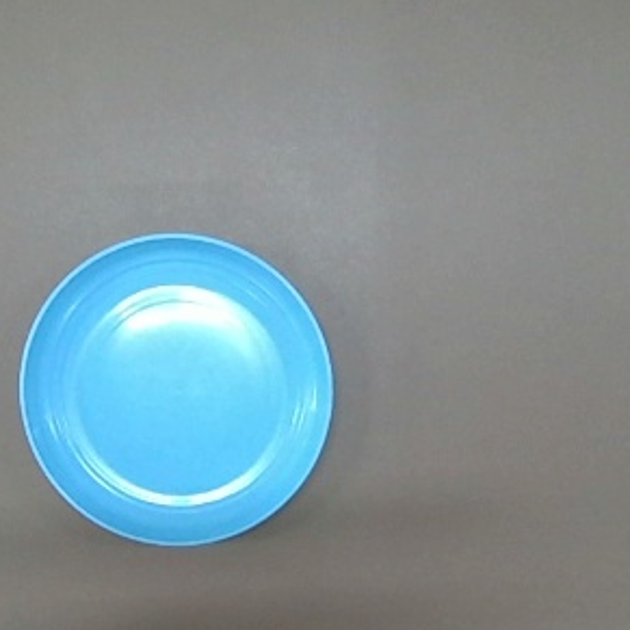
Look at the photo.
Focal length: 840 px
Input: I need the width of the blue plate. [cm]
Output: Roughly 20.0 cm.
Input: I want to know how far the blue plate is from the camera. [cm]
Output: Roughly 54.7 cm.
